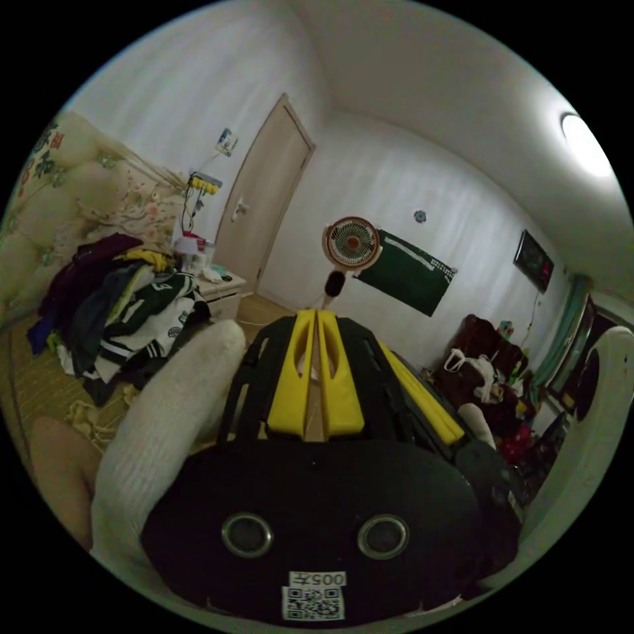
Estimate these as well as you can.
Question: Camera-to-nightstand seen at x=220, y=292 range? Report lengths in m.
Answer: The depth is 1.61 m.

Question: Now find how far pixel x=422, y=346 is from the nightstand seen at x=220, y=292. Report lengths in m.
Answer: Looks like 3.52 m.

Question: Please identify which of pixel x=370, y=273 and pixel x=193, y=251 is nearest the camera.
Answer: Pixel x=193, y=251, I think.

Question: Give me the range from the camera to pixel x=372, y=220. Report lengths in m.
Answer: 2.81 m or so.

